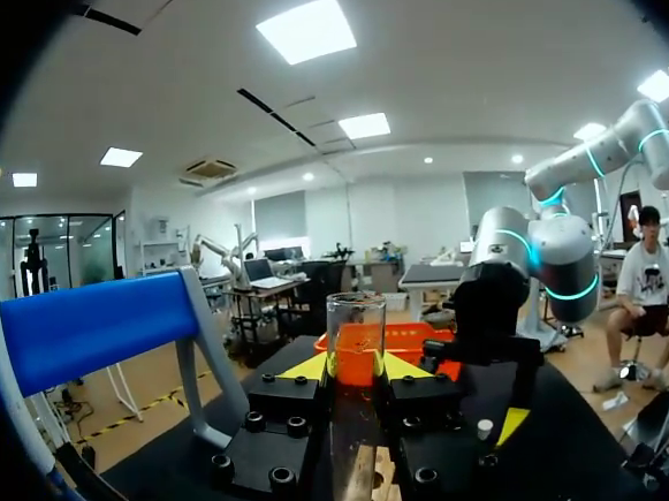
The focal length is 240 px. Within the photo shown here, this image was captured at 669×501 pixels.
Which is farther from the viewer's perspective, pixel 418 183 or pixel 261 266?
pixel 418 183

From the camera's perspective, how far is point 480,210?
4571 mm

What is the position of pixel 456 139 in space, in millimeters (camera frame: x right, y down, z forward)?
(1857, -1758, 3194)

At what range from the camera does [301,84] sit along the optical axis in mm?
1966

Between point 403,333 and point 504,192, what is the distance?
546.2cm

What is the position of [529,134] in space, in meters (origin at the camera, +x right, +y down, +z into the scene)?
(2.941, -1.878, 2.567)

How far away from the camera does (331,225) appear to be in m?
5.575

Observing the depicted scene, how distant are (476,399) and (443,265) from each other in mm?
2306

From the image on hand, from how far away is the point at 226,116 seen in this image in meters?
2.302

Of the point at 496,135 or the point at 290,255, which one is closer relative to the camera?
the point at 496,135

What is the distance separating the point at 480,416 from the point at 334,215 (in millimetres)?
5388

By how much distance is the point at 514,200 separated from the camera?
14.098 feet

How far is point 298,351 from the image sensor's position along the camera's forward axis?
2.068 ft

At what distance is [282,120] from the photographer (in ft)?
8.655

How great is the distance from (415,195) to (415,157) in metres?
1.175

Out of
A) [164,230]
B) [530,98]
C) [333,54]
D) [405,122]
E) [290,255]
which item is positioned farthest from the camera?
[290,255]

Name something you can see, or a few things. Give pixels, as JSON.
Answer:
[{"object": "tube", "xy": [354, 437]}]

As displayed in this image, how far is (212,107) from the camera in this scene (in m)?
2.049
